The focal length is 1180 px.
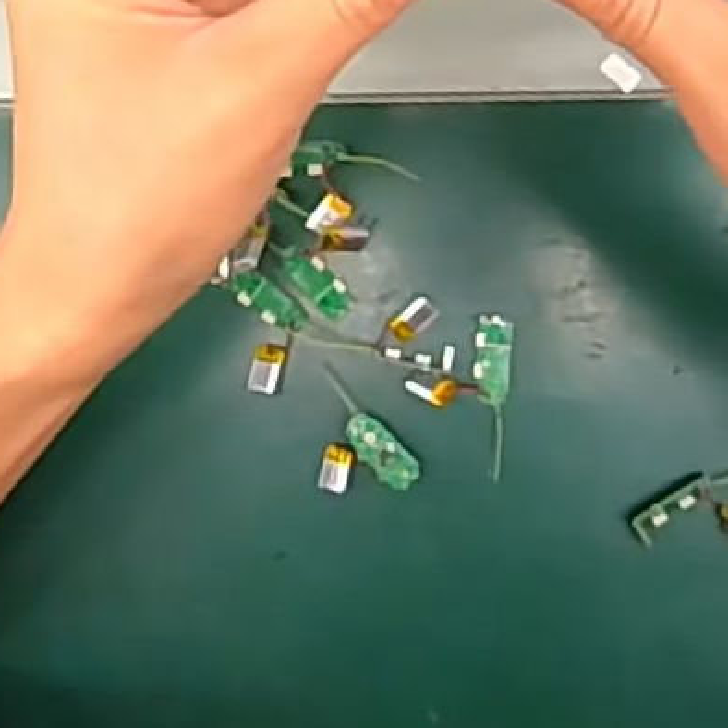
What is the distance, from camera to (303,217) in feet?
1.248

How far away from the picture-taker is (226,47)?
0.206m

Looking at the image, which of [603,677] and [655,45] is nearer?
[655,45]

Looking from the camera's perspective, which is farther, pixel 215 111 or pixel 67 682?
pixel 67 682

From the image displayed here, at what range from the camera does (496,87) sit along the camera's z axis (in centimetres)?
37.9

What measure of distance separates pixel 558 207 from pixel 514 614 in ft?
0.439

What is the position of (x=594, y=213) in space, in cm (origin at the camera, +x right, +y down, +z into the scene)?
(7.4, -4.9, 38.0)

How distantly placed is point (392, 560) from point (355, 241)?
0.106m

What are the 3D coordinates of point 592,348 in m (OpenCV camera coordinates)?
(0.074, -0.005, 0.384)

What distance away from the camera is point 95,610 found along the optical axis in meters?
0.402

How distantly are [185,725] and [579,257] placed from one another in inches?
8.14

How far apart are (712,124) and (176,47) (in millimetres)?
98

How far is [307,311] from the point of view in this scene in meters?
0.385

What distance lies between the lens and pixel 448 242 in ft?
1.253

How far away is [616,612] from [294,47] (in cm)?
24.9

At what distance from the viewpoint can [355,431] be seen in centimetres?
38.0

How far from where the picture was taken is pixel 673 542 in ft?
1.269

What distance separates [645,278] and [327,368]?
10.7cm

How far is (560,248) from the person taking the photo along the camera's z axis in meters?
0.381

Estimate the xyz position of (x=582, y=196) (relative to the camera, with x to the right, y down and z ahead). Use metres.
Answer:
(0.071, -0.054, 0.379)

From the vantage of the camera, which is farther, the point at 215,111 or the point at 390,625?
the point at 390,625
